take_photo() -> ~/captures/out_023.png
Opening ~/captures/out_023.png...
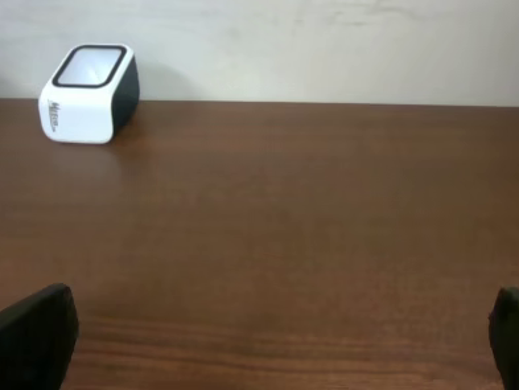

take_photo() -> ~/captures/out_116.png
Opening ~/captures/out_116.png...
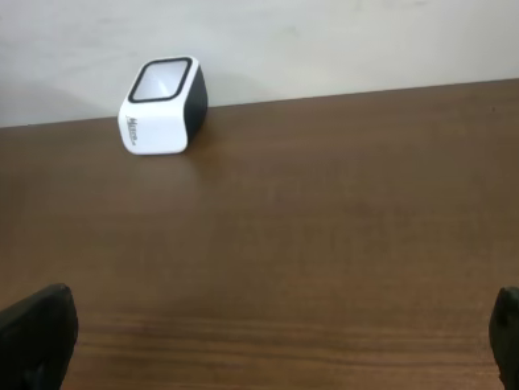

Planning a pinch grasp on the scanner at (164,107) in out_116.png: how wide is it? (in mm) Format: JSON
{"result_mm": 115}
